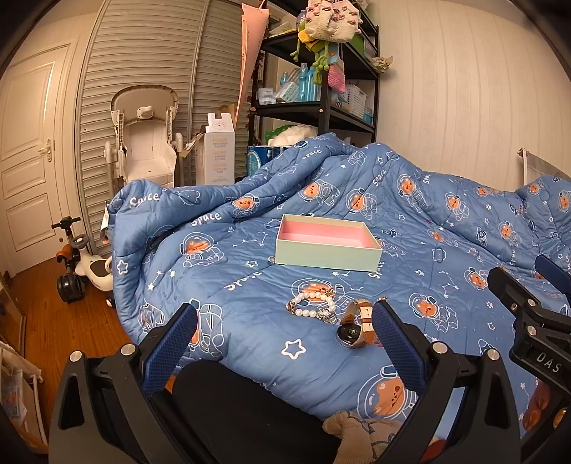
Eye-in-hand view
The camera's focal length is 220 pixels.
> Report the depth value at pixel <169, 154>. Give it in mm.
1204 mm, roughly.
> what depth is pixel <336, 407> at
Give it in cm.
Looks like 16.9 cm.
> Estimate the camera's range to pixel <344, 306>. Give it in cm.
I'd estimate 30.3 cm.
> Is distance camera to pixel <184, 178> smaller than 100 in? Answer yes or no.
Yes.
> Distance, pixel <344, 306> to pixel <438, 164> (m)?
Close to 1.459 m.
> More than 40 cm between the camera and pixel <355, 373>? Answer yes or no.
No.
